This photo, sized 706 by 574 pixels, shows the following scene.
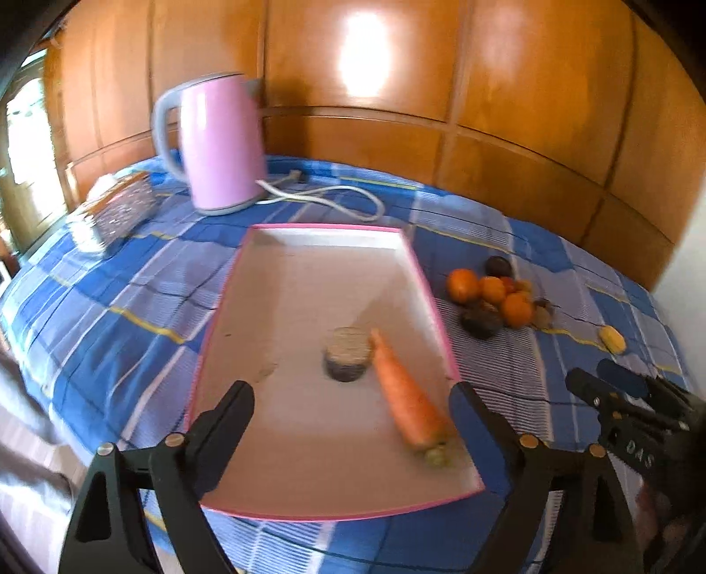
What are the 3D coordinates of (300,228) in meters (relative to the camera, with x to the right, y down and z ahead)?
(-0.062, -0.098, 0.322)

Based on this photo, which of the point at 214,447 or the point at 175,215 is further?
the point at 175,215

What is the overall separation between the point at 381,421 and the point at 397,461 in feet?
0.110

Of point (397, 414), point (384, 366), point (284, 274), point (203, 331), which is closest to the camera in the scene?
point (397, 414)

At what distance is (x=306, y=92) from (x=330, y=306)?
458 mm

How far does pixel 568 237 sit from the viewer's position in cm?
46.6

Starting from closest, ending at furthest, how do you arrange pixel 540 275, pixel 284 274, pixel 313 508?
pixel 313 508, pixel 284 274, pixel 540 275

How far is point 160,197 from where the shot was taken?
1.577ft

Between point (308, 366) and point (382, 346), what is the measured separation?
62mm

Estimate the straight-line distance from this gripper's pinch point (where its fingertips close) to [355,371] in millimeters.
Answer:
69

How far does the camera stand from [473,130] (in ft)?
1.304

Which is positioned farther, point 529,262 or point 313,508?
point 529,262

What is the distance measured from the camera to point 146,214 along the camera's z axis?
394 mm

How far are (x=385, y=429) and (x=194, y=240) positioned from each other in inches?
14.11

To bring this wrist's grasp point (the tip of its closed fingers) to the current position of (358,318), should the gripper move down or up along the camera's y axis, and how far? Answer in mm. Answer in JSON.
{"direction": "up", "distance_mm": 25}

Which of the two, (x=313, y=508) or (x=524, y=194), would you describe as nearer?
(x=313, y=508)

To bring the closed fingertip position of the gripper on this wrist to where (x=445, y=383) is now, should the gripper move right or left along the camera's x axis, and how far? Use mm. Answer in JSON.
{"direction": "right", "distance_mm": 76}

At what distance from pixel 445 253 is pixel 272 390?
294 millimetres

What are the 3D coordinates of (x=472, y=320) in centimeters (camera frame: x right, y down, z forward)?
(12.3, 1.3, 25.5)

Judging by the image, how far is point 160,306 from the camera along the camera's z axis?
0.251 meters

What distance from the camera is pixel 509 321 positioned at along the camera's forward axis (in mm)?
267

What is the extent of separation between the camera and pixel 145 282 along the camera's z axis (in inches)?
11.03

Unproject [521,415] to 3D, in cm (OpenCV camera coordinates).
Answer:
(15.3, 9.7, 19.4)

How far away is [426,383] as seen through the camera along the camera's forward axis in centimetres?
21.2

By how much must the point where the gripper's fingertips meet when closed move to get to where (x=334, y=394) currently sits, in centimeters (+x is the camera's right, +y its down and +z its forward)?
(-1.2, 3.1, 7.0)

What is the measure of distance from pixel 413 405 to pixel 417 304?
4.83 inches

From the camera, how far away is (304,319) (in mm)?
251
